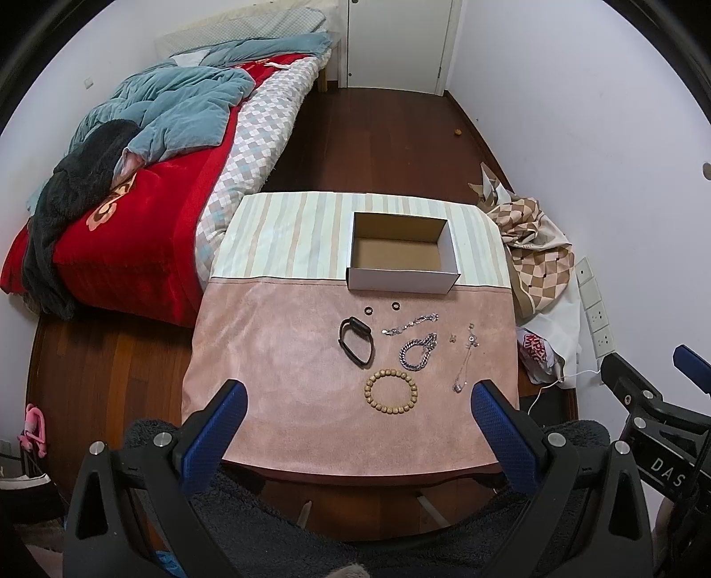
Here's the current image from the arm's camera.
the open empty cardboard box located at <402, 258>-the cloth-covered table located at <276, 365> closer to camera - the cloth-covered table
more remote of pixel <333, 379> and the bed located at <147, 178> - the bed located at <147, 178>
pixel <360, 525> depth from viewpoint - 61.0 cm
pixel <322, 386> distance from viewpoint - 38.6 cm
